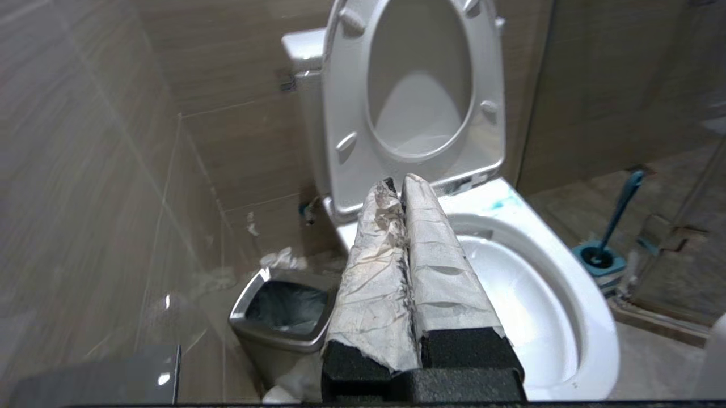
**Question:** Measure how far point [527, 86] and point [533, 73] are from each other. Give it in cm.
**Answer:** It comes to 3.8 cm.

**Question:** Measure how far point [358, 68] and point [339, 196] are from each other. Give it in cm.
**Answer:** It comes to 24.7 cm.

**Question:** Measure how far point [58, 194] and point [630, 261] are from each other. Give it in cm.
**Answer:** It comes to 112.8 cm.

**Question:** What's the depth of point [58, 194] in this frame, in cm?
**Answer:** 35.9 cm, roughly.

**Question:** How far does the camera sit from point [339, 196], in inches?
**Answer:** Depth: 29.5 in.

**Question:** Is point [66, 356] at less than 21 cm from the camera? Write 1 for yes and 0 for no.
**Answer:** 0

